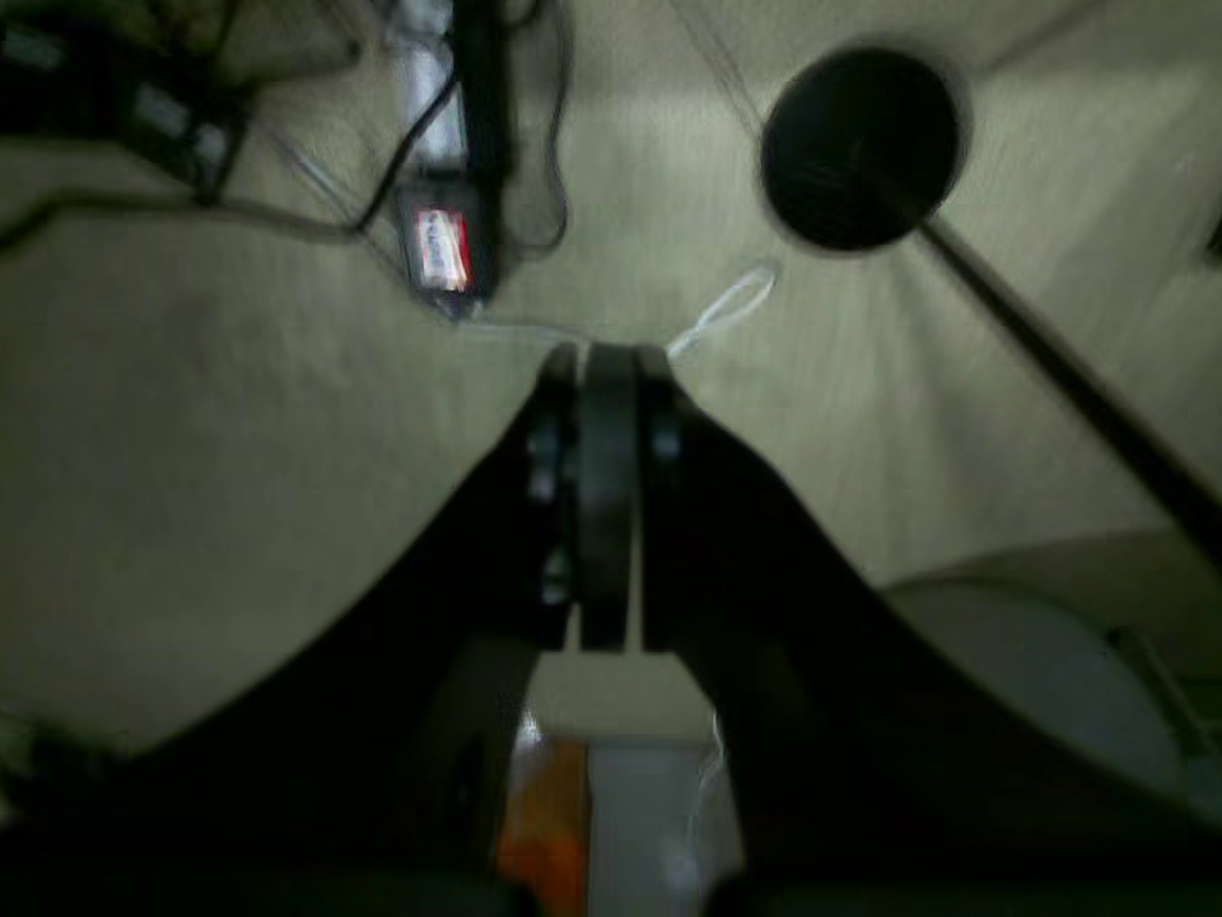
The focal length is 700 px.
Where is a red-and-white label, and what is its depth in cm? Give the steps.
Location: (439, 224)
Edges: (440, 209), (447, 289)
Span in pixels = √((447 - 440)² + (289 - 209)²) = 80 px
True span ≈ 8.5 cm
Depth = focal length · true span / span in pixels = 700 · 8.5 / 80 = 74.4 cm
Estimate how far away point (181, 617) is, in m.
1.361
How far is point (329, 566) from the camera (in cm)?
123.9
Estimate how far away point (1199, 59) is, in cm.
69.1
